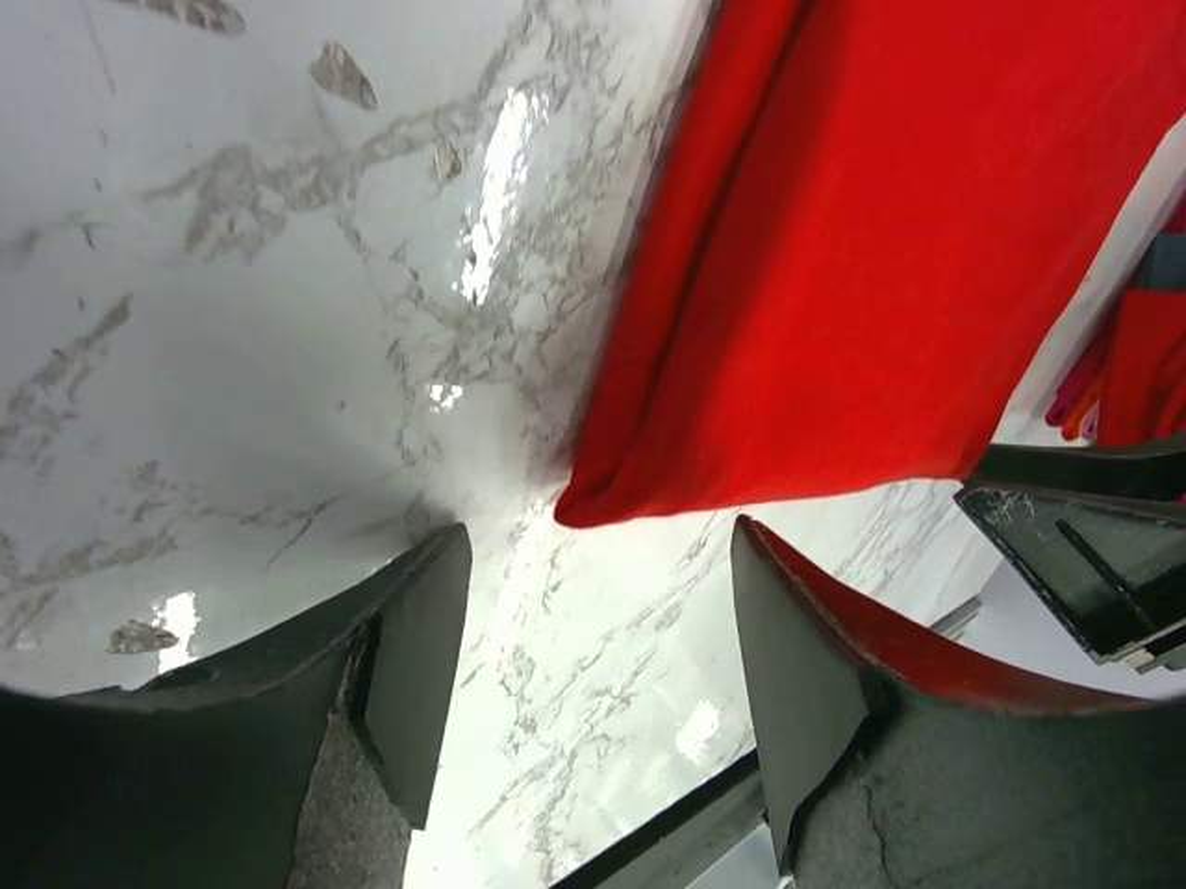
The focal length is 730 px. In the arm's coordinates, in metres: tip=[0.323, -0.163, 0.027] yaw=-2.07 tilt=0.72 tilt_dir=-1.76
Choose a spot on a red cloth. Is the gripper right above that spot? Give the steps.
Red cloth: at (879, 221)
Where the gripper would land: (538, 488)
Gap right in the picture ≈ 0.085 m
Gap up in the picture ≈ 0.044 m
Picture right, in the arm's axes = (cos(yaw), sin(yaw)) = (cos(-2.07), sin(-2.07)) = (-0.479, -0.878)
Picture up, in the arm's axes = (-sin(yaw), cos(yaw)) = (0.878, -0.479)
Move = gap right · picture right + gap up · picture up = 0.085 · (-0.479, -0.878) + 0.044 · (0.878, -0.479) = (-0.002, -0.096) m
Target = tip + move = (0.323, -0.163) + (-0.002, -0.096) = (0.321, -0.259) m
Length of the move = √((-0.002)² + (-0.096)²) = 0.096 m
Lined up (within 0.02 m)? 0.096 ≥ 0.02, so no
